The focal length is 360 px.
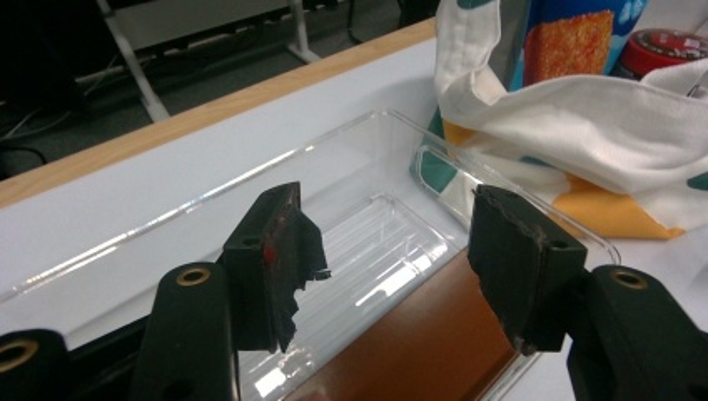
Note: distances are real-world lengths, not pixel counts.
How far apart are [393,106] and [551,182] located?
183 mm

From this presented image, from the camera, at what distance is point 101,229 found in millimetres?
279

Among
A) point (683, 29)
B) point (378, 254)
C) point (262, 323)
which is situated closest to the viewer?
point (262, 323)

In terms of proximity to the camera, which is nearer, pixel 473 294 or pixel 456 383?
pixel 456 383

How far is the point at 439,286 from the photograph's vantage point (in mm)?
166

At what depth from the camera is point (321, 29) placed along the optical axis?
206.9cm

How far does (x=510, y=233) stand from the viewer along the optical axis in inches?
3.33

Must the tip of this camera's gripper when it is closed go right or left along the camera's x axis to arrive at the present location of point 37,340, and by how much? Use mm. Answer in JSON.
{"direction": "left", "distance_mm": 60}

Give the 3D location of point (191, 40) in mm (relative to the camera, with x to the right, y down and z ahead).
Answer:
(-878, -862, 1940)

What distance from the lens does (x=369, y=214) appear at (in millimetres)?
279

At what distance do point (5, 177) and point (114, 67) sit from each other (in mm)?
728

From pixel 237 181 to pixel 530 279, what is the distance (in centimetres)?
15.7

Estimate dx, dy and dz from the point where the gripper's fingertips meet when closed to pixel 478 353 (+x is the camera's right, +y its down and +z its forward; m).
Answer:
(0.040, 0.059, 0.034)

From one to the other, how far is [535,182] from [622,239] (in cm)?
7.2

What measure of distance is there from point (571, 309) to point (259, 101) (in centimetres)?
42.0

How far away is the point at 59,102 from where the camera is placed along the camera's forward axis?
1.47m

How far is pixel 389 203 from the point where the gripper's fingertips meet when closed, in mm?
175

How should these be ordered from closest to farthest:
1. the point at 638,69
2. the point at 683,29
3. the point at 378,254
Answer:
1. the point at 378,254
2. the point at 638,69
3. the point at 683,29

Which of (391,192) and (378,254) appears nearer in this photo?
(378,254)

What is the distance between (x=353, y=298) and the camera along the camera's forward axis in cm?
23.1

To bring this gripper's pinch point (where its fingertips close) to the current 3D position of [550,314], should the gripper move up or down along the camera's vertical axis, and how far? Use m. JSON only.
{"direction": "down", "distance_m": 0.022}

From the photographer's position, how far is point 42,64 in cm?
130.8

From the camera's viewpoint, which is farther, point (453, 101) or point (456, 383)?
point (453, 101)

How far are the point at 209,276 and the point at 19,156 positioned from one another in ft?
6.03

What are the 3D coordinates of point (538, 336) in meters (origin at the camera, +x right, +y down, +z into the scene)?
(0.039, 0.029, 0.077)

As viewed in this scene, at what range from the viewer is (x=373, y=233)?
0.873 ft

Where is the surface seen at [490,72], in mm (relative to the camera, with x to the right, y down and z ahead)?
(103, -97, 273)
